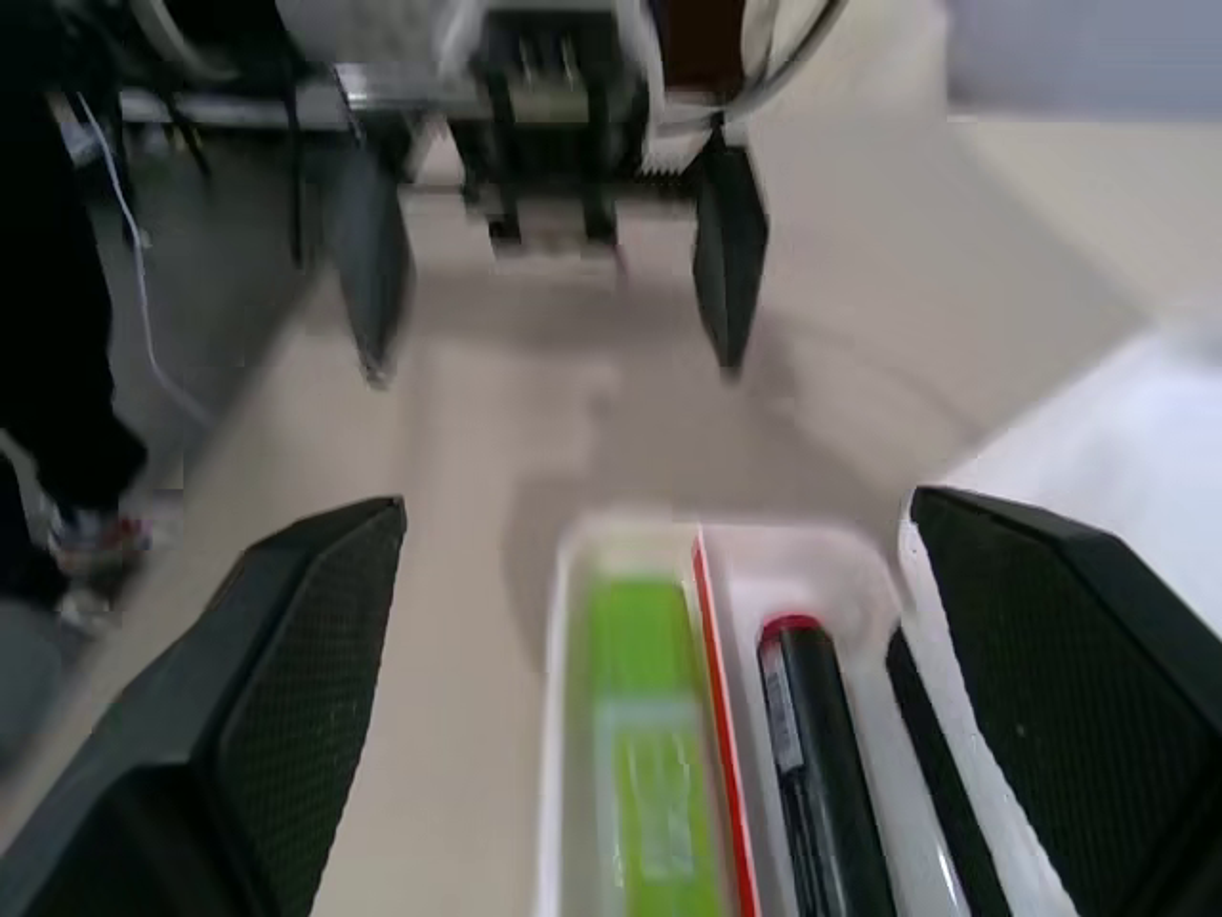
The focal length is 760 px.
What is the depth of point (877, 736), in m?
0.188
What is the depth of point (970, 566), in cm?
8.9
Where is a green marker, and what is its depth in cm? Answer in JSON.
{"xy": [659, 839], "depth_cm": 15.4}
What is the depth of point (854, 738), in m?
0.176
